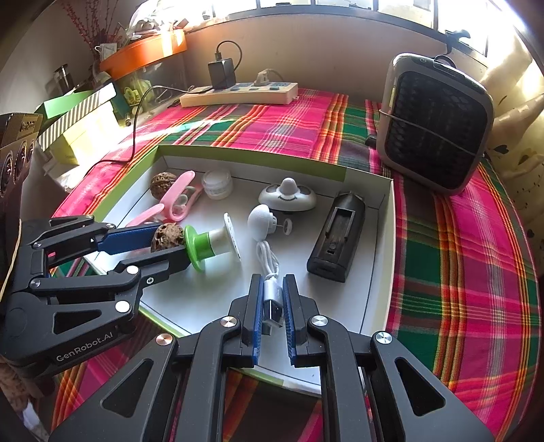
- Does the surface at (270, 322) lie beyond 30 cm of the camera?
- no
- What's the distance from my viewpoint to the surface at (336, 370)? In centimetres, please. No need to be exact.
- Estimated at 5 cm.
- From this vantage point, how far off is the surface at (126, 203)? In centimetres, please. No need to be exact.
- That's 18 cm.
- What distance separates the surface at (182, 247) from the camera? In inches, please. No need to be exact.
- 5 in, roughly.
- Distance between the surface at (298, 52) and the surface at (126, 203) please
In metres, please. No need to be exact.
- Close to 0.47 m.
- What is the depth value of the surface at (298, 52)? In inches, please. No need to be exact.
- That's 14 in.
